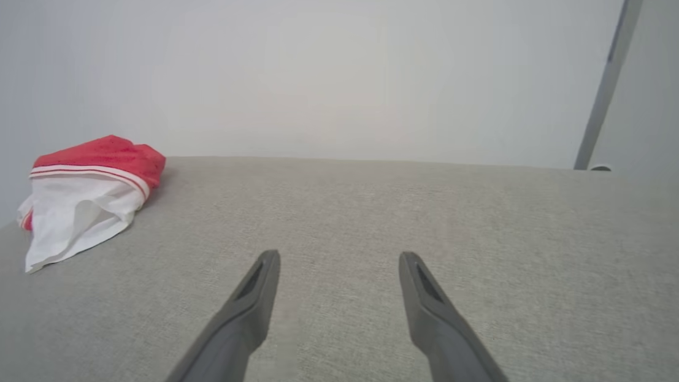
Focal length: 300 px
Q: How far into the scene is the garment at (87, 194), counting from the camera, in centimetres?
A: Roughly 36.0 cm
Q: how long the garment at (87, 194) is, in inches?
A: Roughly 8.2 in
